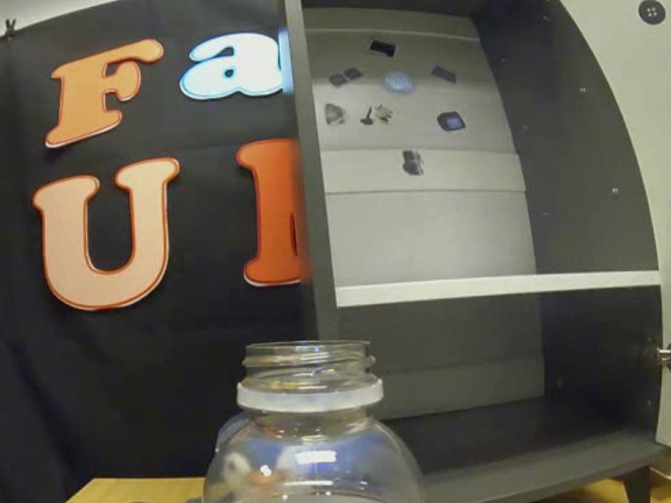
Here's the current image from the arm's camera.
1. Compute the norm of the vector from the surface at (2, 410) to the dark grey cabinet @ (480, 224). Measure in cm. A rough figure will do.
It comes to 98cm.
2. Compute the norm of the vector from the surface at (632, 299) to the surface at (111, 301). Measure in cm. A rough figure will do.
It comes to 81cm.
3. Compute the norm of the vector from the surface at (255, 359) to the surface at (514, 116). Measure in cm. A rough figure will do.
It comes to 71cm.
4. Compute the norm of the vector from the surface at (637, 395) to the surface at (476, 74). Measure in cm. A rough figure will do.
It comes to 64cm.
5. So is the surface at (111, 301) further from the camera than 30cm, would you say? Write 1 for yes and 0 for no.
1
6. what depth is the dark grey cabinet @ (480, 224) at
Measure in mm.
Maybe 646mm.
